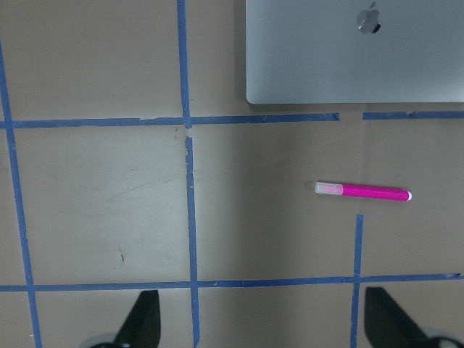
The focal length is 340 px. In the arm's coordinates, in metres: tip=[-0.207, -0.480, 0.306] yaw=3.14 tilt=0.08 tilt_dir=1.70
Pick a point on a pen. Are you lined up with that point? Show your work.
Pen: pixel (362, 191)
Going straight down, the gripper lands at: (240, 175)
Offset right in the image ≈ 0.168 m
Offset up in the image ≈ -0.023 m
Image right, in the arm's axes = (cos(yaw), sin(yaw)) = (cos(3.14), sin(3.14)) = (-1.000, 0.002)
Image up, in the arm's axes = (-sin(yaw), cos(yaw)) = (-0.002, -1.000)
Move = offset right × image right + offset up × image up = 0.168 × (-1.000, 0.002) + (-0.023) × (-0.002, -1.000) = (-0.168, 0.023) m
Goal = tip + move = (-0.207, -0.480) + (-0.168, 0.023) = (-0.375, -0.457) m
Distance to move = √((-0.168)² + 0.023²) = 0.170 m
Lined up (within 0.02 m)? 0.170 ≥ 0.02, so no
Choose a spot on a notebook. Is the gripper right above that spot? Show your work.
Notebook: pixel (355, 51)
Going straight down, the gripper lands at: (240, 175)
Offset right in the image ≈ 0.149 m
Offset up in the image ≈ 0.162 m
Image right, in the arm's axes = (cos(yaw), sin(yaw)) = (cos(3.14), sin(3.14)) = (-1.000, 0.002)
Image up, in the arm's axes = (-sin(yaw), cos(yaw)) = (-0.002, -1.000)
Move = offset right × image right + offset up × image up = 0.149 × (-1.000, 0.002) + 0.162 × (-0.002, -1.000) = (-0.149, -0.162) m
Goal = tip + move = (-0.207, -0.480) + (-0.149, -0.162) = (-0.356, -0.642) m
Distance to move = √((-0.149)² + (-0.162)²) = 0.220 m
Lined up (within 0.02 m)? 0.220 ≥ 0.02, so no
